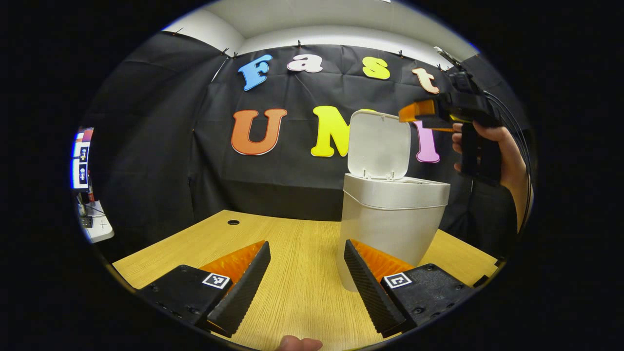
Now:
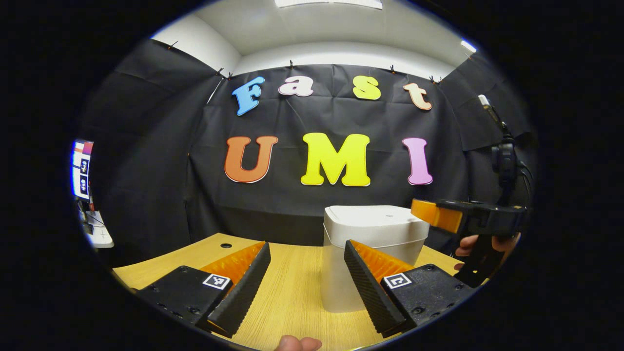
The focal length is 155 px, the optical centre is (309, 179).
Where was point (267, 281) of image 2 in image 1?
[281, 255]
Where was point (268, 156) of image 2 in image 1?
[277, 128]
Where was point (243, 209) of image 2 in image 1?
[252, 182]
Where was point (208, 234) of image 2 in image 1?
[213, 211]
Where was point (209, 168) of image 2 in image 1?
[215, 142]
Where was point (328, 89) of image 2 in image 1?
[337, 67]
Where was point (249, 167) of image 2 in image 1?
[257, 140]
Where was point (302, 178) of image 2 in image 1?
[312, 150]
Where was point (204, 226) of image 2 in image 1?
[209, 203]
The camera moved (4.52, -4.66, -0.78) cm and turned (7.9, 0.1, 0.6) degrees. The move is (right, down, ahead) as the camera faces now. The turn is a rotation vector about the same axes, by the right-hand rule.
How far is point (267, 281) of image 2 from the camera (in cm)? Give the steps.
In image 1: (281, 255)
Lens distortion: too large to triangulate
Estimated depth ~ 34.6 cm
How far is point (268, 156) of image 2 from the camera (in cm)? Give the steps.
In image 1: (277, 128)
Lens distortion: too large to triangulate
Estimated depth ~ 73.5 cm
